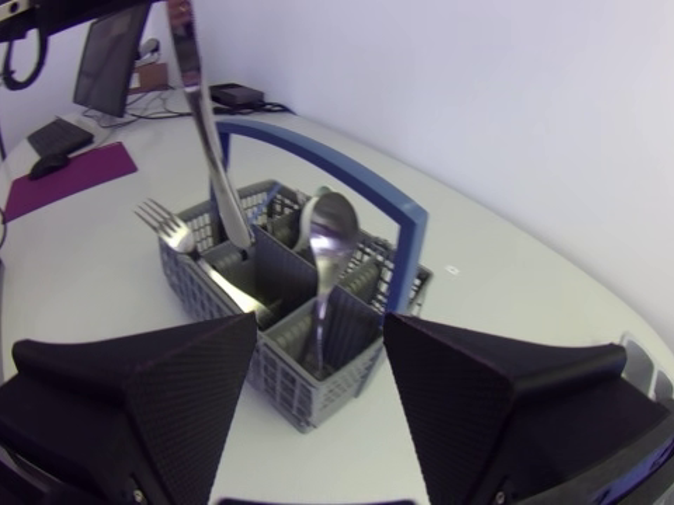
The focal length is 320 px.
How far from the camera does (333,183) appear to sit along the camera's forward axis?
63.4cm

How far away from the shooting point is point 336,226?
23.0 centimetres

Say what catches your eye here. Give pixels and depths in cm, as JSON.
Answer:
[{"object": "basket", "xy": [308, 379], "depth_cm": 18.0}]

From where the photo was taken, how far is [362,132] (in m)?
0.842

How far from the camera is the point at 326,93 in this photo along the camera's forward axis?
875 millimetres

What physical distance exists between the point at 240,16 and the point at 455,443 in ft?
4.739

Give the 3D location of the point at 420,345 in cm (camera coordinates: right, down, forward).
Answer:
(2.4, 2.7, 8.7)

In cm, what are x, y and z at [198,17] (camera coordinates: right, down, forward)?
(-72.4, -124.0, 123.2)

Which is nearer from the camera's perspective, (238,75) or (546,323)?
(546,323)

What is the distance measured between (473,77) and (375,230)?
410 millimetres

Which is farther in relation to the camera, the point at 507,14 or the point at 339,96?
the point at 339,96

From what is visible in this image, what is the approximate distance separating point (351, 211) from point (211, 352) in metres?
0.163

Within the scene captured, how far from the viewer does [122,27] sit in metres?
0.636

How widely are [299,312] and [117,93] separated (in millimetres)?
905

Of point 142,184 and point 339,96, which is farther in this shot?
point 339,96

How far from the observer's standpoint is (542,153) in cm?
52.8

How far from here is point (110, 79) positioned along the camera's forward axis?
699mm

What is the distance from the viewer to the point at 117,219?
1.469ft
